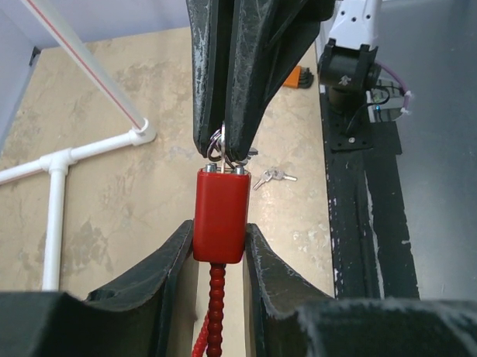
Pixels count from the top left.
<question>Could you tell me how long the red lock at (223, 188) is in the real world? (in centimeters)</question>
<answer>That's around 3.0 centimeters.</answer>
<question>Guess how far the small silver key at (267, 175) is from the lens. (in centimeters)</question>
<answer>Close to 58.3 centimeters.</answer>
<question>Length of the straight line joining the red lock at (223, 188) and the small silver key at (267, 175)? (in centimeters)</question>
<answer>Roughly 47.7 centimeters.</answer>
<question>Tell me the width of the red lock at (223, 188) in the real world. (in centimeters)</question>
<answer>The red lock at (223, 188): about 1.7 centimeters.</answer>
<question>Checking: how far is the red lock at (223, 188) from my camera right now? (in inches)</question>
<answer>It's about 4.3 inches away.</answer>
